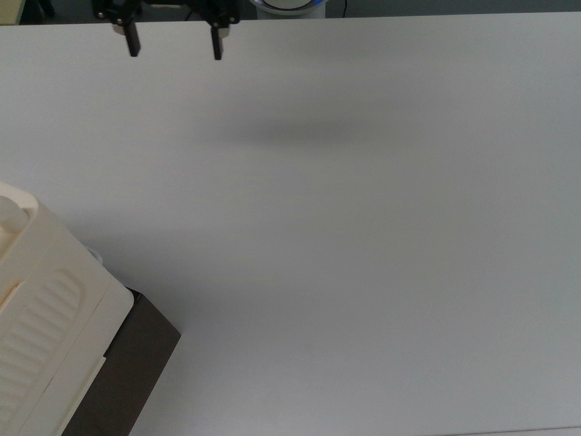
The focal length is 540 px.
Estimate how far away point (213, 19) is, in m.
0.565
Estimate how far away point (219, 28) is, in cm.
57.8
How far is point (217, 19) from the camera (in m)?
0.566
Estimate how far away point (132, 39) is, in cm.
58.7
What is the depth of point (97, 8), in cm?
55.8
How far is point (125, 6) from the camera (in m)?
0.551
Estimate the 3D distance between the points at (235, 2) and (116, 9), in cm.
12.5
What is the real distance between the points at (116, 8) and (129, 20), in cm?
1.8
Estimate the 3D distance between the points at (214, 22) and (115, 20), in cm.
10.4
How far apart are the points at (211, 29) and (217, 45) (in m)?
0.019
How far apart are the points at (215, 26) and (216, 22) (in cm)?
0.5
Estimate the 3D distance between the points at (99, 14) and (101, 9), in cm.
0.7
